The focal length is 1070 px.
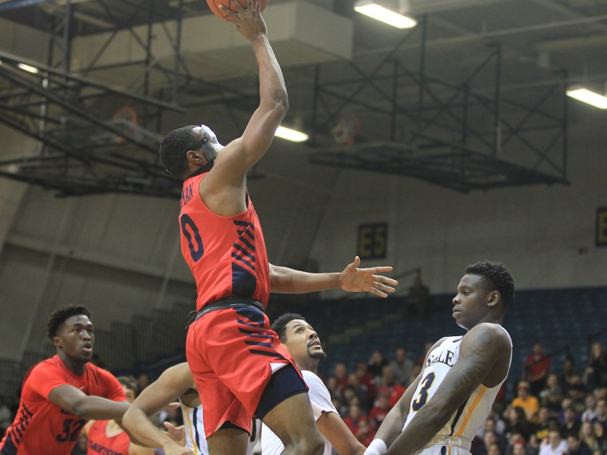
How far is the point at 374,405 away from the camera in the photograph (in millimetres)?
17664

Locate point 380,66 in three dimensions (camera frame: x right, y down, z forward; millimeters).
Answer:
(1378, -2885, 19292)

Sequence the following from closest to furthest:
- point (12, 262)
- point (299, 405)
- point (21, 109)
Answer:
point (299, 405) < point (21, 109) < point (12, 262)

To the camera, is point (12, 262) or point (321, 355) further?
point (12, 262)

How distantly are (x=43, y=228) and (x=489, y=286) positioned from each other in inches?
773

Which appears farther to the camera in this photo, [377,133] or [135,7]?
[377,133]

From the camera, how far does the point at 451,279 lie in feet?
86.1

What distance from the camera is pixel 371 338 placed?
930 inches

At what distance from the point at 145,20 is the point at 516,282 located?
1054 centimetres

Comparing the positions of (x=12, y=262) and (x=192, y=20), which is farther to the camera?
(x=12, y=262)

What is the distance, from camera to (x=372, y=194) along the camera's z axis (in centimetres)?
2813

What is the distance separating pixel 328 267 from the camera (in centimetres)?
2861

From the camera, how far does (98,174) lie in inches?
918

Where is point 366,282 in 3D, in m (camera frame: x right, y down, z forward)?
(0.32, 0.28, 5.48)

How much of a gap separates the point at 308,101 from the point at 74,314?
56.2 feet

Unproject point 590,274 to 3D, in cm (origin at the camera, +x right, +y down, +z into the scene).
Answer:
(642, 105, 2420)

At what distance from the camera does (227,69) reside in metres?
19.5

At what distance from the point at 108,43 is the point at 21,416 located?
1324cm

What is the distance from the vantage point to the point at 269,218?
27.6 m

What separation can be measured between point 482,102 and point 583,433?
8.97 meters

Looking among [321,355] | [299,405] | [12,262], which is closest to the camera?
[299,405]

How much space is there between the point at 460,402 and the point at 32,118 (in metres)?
16.1

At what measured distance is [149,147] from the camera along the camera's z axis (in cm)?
1794
